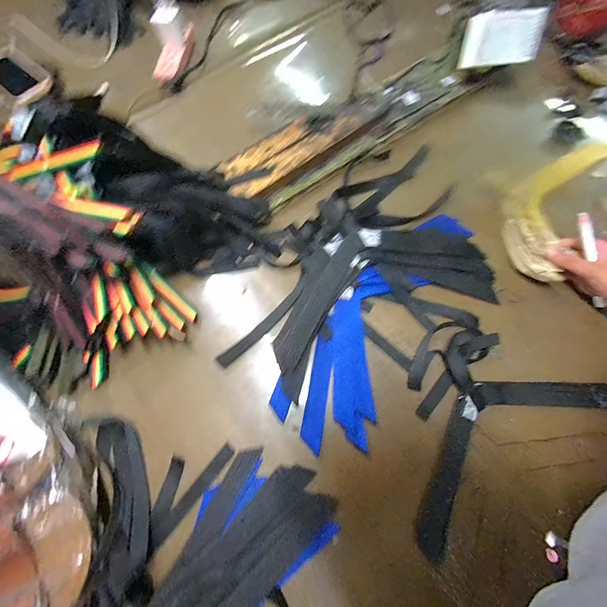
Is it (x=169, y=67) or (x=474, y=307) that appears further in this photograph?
(x=169, y=67)

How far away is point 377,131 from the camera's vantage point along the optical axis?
1.653 ft

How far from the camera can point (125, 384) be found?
1.260 feet

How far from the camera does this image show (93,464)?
1.119ft

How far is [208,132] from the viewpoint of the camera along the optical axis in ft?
3.122

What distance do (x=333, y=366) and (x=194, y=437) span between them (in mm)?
193

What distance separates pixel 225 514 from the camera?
0.338 m

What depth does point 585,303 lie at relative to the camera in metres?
0.422

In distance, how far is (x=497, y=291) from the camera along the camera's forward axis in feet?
1.397

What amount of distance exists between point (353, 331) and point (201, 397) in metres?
0.215

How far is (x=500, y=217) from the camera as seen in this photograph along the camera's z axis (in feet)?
1.534

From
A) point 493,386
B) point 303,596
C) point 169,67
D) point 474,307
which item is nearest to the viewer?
point 303,596

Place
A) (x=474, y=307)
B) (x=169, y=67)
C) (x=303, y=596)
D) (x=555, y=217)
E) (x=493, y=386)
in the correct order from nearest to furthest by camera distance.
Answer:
(x=303, y=596)
(x=493, y=386)
(x=474, y=307)
(x=555, y=217)
(x=169, y=67)

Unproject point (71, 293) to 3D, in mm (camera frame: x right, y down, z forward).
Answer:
(-267, -12, 345)

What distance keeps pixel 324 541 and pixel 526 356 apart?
1.091 ft

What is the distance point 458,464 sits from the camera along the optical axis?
1.174 ft

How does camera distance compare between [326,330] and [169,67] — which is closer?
[326,330]

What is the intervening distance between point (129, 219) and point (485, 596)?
539 mm

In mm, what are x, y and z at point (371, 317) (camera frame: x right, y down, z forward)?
(94, 19, 413)

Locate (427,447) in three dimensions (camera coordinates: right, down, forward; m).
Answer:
(0.150, 0.175, 0.365)

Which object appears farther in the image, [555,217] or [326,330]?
[555,217]

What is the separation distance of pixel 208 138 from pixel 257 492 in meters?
1.002

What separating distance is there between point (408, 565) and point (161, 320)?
15.33 inches
